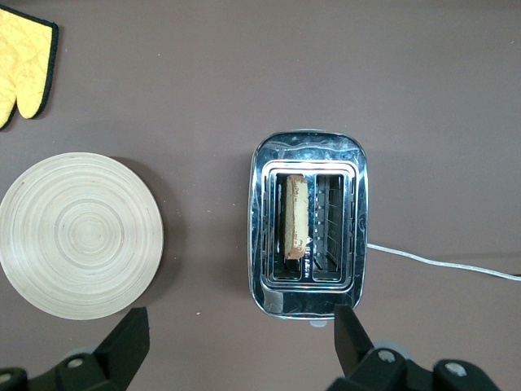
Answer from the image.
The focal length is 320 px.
Input: If the next step is backing off from the toast, which way, right or left in the camera image, should the gripper head?
Output: left
Input: If the toast were slid left in the camera's view with the gripper held still, would the two get closer?
Output: yes
